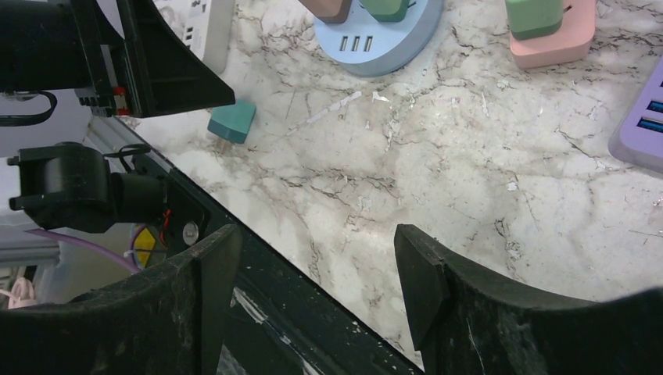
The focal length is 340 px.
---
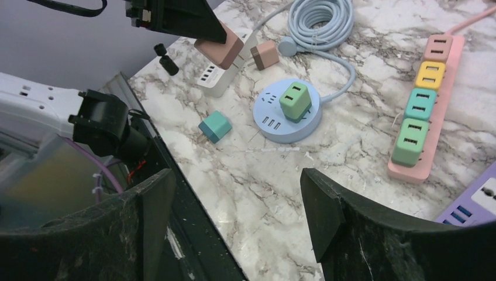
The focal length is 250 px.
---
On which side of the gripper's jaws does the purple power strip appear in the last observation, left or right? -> right
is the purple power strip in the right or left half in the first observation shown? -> right
